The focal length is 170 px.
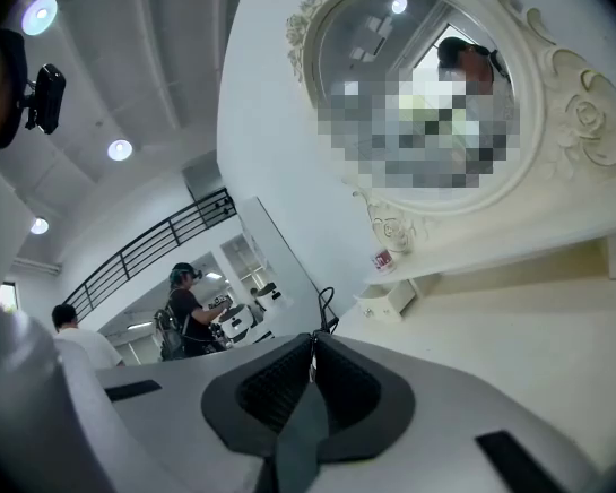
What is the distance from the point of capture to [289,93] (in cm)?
54.8

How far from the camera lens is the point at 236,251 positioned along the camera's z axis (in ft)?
11.63

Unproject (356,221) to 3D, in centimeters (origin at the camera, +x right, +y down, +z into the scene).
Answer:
(19.9, -10.4, 67.9)

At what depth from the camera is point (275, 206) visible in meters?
1.45

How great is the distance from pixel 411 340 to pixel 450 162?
15.16 inches

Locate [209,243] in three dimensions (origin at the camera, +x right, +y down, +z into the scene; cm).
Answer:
(-212.0, -6.1, 342.9)

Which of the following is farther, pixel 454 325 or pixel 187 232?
pixel 187 232

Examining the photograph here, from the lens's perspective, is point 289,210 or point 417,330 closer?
point 417,330

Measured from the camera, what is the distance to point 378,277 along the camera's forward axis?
0.47 meters

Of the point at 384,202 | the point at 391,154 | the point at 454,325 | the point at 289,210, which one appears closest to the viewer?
the point at 454,325

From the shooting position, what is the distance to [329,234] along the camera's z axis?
92.7 cm

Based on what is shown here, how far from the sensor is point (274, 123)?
77.5 cm

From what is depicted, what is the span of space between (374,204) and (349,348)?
0.48 metres

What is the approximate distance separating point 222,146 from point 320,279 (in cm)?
222.8

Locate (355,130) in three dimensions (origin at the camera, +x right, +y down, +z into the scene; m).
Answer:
(0.133, -0.333, 0.425)

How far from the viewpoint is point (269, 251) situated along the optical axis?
65.90 inches

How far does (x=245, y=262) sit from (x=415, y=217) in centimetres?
356.3

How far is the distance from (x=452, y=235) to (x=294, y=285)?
4.786ft

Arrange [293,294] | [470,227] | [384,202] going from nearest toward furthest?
[470,227] < [384,202] < [293,294]

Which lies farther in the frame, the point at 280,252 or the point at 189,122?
the point at 189,122

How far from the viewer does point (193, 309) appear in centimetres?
119.0

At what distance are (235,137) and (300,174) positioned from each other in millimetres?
1092

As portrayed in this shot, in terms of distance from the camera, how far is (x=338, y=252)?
37.36 inches
